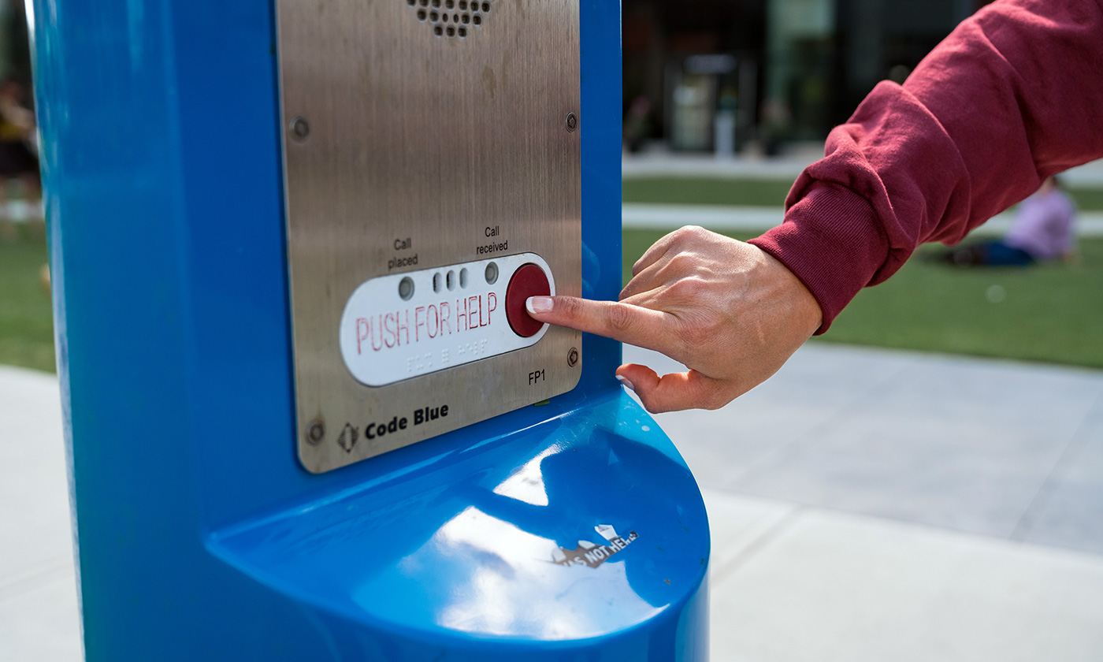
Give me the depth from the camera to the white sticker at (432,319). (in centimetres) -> It's 79.1 centimetres away.
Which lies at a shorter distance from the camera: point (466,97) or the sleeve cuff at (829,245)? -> Going with point (466,97).
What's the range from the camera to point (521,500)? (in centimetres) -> Its depth is about 78.5 centimetres.
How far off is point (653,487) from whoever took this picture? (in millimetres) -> Looks like 828 millimetres.
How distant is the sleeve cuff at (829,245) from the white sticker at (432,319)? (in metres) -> Around 0.260 metres.
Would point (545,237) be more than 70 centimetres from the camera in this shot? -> Yep
